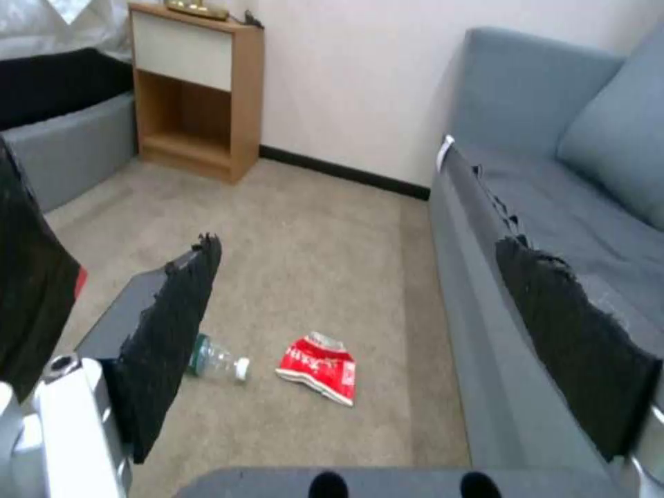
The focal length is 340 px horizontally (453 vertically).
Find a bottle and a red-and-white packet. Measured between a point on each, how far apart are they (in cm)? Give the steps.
Bottle: pixel (211, 360), depth: about 68.1 cm
Red-and-white packet: pixel (317, 360), depth: about 73.4 cm
Difference in the image plane: about 21.2 cm
Depth difference = 73.4 - 68.1 = 5.3 cm
Straight-line distance = sqrt(difference in the image plane^2 + depth difference^2) = sqrt(21.2^2 + 5.3^2) = 21.9 cm
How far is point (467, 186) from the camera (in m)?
0.885
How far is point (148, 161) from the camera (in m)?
1.374
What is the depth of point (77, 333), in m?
0.704
